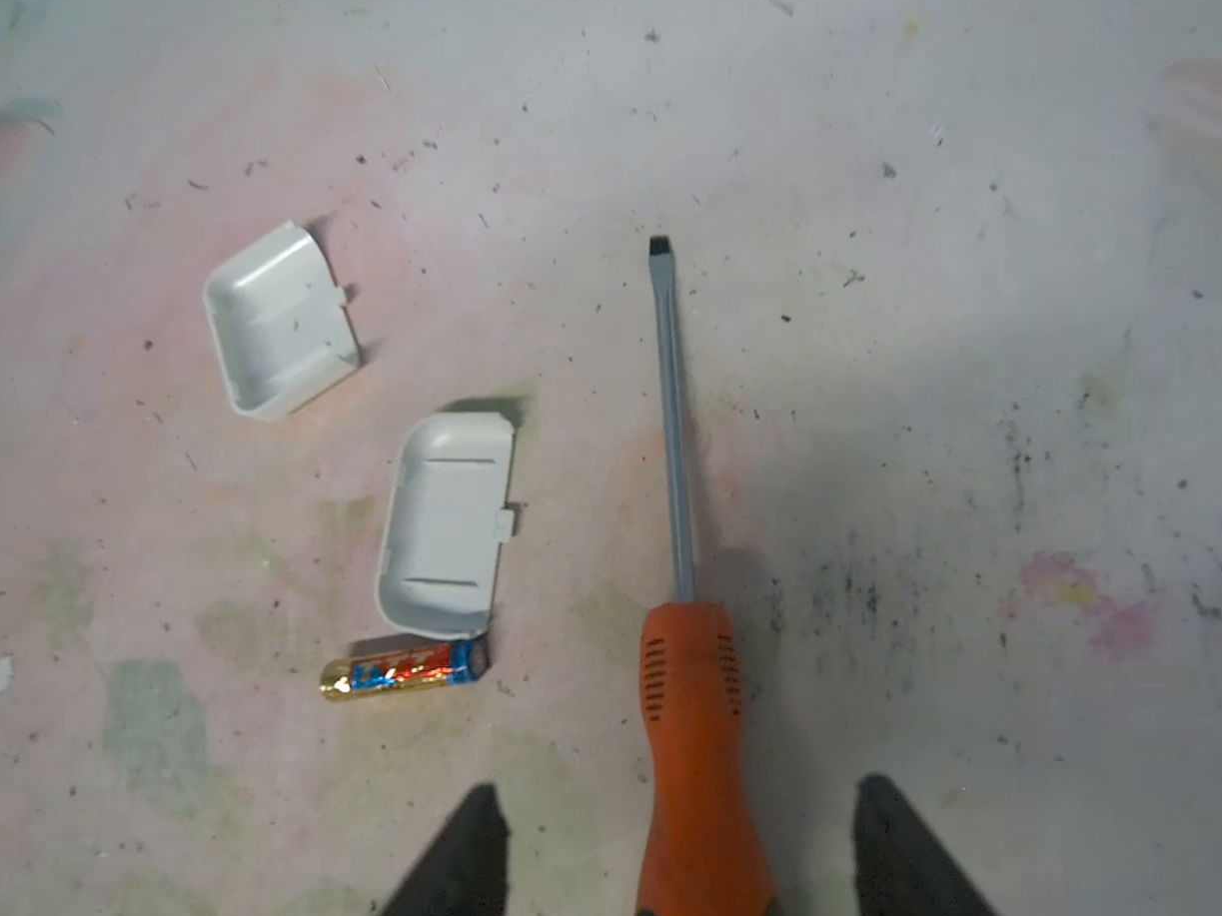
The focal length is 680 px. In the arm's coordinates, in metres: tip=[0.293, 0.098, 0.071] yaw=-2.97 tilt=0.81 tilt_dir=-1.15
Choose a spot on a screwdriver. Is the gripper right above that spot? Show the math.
Screwdriver: pixel (694, 694)
Where the gripper would land: (723, 767)
Error right in the picture: about -0.006 m
Error up in the picture: about 0.013 m
Picture right, in the arm's axes = (cos(yaw), sin(yaw)) = (cos(-2.97), sin(-2.97)) = (-0.985, -0.171)
Picture up, in the arm's axes = (-sin(yaw), cos(yaw)) = (0.171, -0.985)
Move = error right * picture right + error up * picture up = -0.006 * (-0.985, -0.171) + 0.013 * (0.171, -0.985) = (0.008, -0.012) m
Goal = tip + move = (0.293, 0.098) + (0.008, -0.012) = (0.301, 0.086) m
Length of the move = sqrt(0.008^2 + (-0.012)^2) = 0.014 m
Lined up (within 0.02 m)? 0.014 < 0.02, so yes
